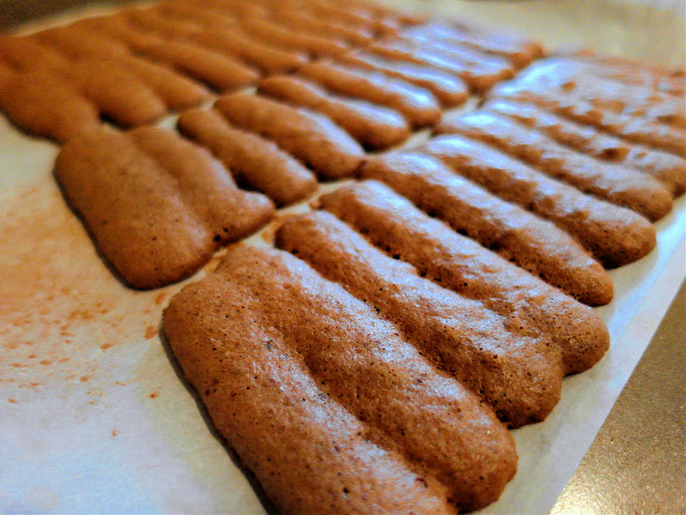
(1) I'd like to know the distance between the sponge cookie at (471, 271) and the spot at pixel (251, 426).
Solution: 7 cm
(2) Would you say the spot at pixel (76, 128) or the sponge cookie at (471, 271) is farther from the camera?
Solution: the spot at pixel (76, 128)
(3) How far away does the spot at pixel (334, 202) sit from the point where this was shot?
Solution: 18 cm
